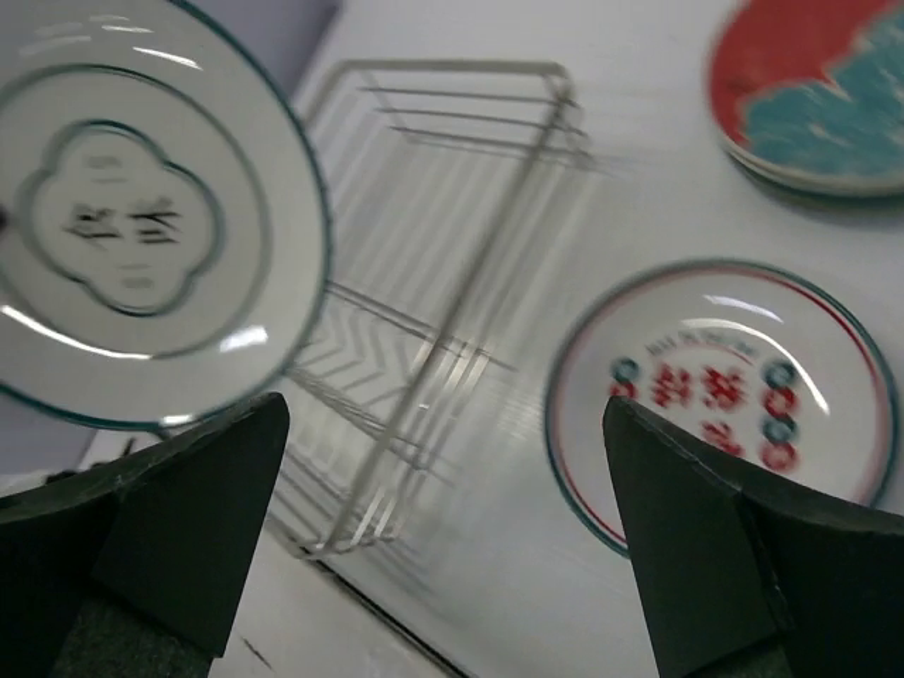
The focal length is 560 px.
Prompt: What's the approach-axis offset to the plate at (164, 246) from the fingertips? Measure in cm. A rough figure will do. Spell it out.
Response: Eleven centimetres

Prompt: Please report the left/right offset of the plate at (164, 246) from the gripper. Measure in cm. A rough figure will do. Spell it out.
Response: Left by thirteen centimetres

